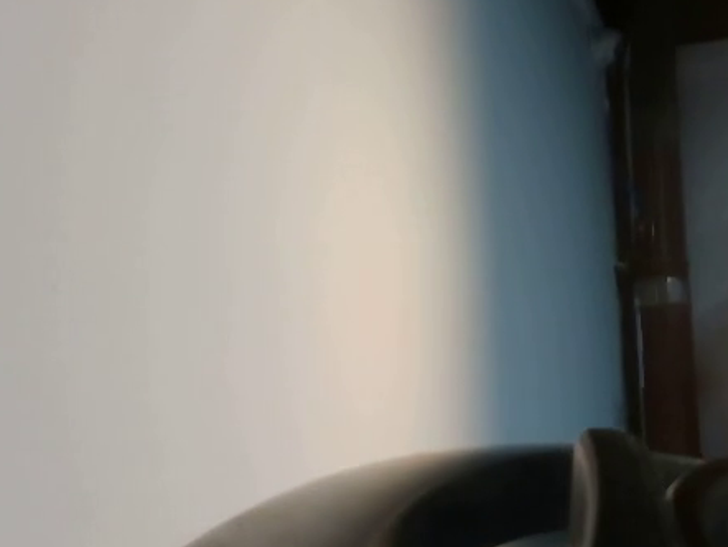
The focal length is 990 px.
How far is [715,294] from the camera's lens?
176.9cm

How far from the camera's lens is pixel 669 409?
5.462 feet

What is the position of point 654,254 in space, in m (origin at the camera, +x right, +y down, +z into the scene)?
(0.516, -0.034, 1.748)

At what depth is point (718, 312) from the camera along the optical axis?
175.8cm

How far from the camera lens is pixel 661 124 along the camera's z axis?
1814 mm

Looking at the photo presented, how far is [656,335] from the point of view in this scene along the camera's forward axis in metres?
1.71

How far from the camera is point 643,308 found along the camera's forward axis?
1727 millimetres

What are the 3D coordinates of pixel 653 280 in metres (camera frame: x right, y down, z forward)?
(0.509, 0.013, 1.734)

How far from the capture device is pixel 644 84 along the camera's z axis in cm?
184.9

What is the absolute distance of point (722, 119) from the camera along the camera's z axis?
6.150ft

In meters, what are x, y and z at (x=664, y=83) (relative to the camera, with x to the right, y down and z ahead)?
(0.564, -0.358, 1.846)

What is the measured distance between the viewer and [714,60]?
6.296 feet
